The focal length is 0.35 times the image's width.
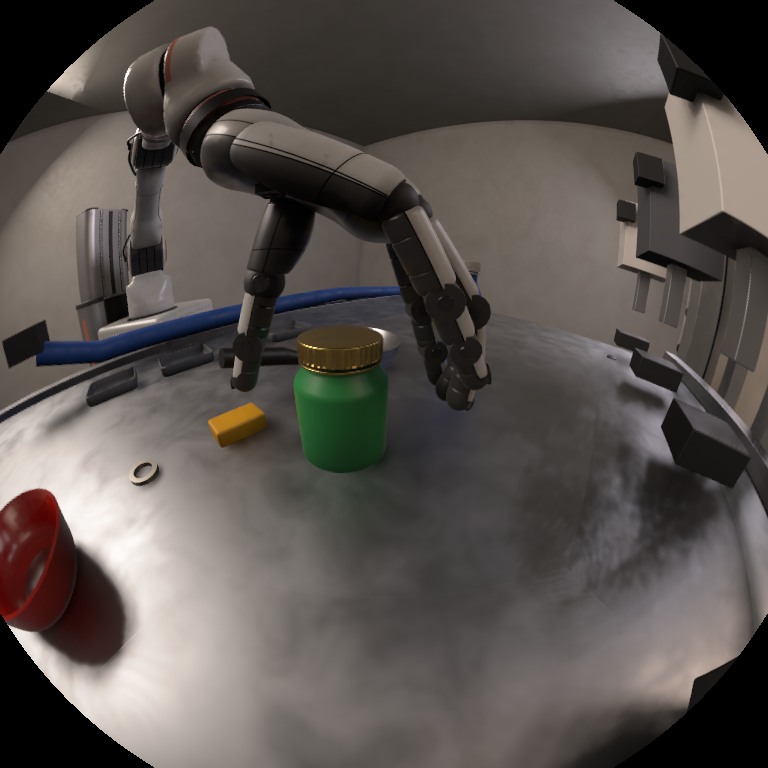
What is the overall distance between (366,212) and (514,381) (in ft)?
1.033

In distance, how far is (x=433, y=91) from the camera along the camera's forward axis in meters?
1.518

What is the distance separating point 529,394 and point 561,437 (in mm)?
92

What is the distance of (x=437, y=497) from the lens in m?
0.167

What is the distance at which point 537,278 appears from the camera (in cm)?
244.1

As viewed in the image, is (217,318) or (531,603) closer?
(531,603)

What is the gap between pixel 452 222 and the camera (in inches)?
110.89

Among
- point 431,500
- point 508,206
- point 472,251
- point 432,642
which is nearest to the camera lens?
point 432,642

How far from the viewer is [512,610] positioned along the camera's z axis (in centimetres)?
9.1

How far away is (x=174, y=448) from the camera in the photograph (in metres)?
0.186

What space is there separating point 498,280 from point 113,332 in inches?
127.61

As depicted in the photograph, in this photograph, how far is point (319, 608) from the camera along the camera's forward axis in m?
0.095

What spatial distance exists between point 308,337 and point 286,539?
126 millimetres

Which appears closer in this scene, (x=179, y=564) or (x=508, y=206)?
(x=179, y=564)

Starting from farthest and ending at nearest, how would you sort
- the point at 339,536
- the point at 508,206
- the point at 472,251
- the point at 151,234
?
1. the point at 472,251
2. the point at 508,206
3. the point at 151,234
4. the point at 339,536

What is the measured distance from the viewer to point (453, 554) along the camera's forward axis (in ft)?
0.415

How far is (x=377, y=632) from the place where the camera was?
0.086 metres

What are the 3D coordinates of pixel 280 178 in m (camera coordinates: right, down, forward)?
(-0.045, -0.090, 0.088)

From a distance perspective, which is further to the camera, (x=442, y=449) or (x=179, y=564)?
(x=442, y=449)

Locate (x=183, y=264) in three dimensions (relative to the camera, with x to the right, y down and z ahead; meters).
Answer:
(-2.054, -1.224, 2.034)

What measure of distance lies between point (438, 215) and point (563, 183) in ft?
5.267

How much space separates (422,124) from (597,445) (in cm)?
397.3

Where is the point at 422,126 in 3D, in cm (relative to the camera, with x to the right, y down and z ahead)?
(50.0, -334.2, 233.6)
